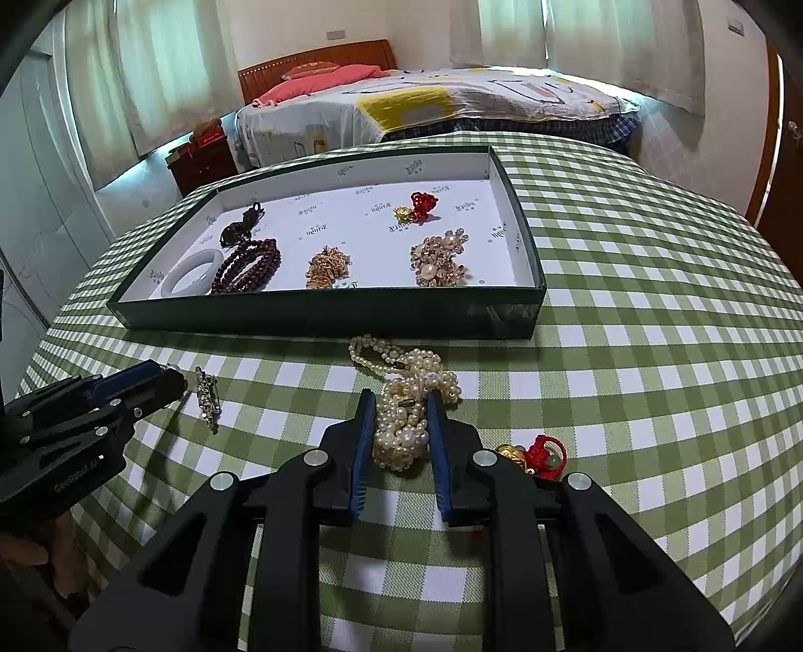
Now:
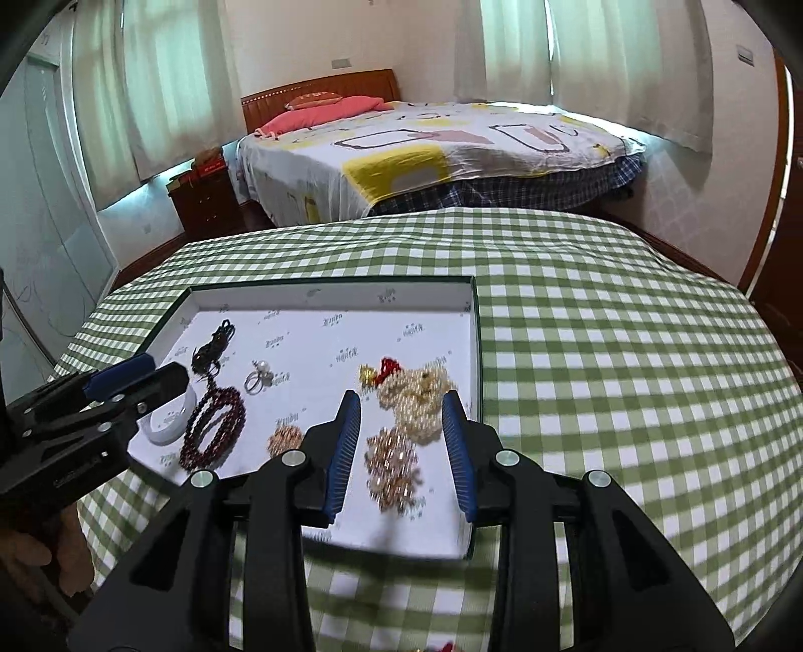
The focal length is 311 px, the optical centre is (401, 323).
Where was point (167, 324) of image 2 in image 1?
[193, 217]
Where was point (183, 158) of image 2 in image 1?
[181, 131]
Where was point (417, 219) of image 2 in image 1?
[429, 139]
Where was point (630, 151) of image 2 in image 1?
[624, 109]
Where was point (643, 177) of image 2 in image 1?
[638, 136]
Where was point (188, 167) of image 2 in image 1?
[187, 139]
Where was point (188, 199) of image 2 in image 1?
[187, 170]
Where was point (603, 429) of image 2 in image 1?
[624, 253]
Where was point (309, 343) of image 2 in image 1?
[343, 205]
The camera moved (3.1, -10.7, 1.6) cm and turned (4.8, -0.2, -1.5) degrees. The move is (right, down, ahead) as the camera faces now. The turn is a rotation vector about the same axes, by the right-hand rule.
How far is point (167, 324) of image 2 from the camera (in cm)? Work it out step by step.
In image 1: (193, 217)
Lens distortion: too large to triangulate
Depth by eye ≈ 28.1 cm
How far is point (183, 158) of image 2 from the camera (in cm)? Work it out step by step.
In image 1: (181, 131)
Lens distortion: too large to triangulate
Depth by eye ≈ 163.0 cm
